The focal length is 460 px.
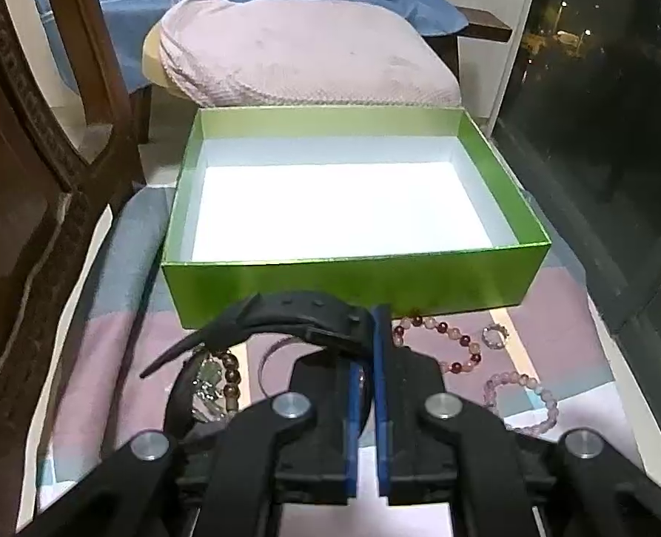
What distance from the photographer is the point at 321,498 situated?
0.07 meters

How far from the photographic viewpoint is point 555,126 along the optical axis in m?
1.08

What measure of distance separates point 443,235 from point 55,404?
0.35 m

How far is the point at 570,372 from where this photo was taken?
31.6cm

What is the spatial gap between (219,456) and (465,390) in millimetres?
273

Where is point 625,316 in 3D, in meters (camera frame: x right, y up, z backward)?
(0.634, -0.128, -0.837)

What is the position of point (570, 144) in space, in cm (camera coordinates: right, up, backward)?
(62.3, 30.7, -103.3)

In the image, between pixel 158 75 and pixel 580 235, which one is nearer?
pixel 158 75

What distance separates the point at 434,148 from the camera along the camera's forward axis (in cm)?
46.9

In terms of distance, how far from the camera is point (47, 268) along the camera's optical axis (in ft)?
0.78

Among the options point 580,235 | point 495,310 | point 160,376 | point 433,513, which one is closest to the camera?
point 433,513

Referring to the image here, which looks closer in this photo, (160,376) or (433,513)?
(433,513)

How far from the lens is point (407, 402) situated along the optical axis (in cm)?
8.2

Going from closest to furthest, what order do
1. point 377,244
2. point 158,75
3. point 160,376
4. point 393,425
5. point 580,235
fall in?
point 393,425, point 160,376, point 377,244, point 158,75, point 580,235

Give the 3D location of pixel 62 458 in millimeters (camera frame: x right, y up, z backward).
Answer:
(-154, -115, -213)

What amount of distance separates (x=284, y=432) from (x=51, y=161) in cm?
26.2

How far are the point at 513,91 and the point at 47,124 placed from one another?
4.376 feet

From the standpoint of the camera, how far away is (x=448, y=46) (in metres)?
0.90

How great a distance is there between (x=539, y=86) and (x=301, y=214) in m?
1.04

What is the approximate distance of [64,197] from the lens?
0.27m

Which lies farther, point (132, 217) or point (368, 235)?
point (368, 235)

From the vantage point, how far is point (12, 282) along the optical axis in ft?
0.69

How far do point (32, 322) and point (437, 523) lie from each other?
263 millimetres
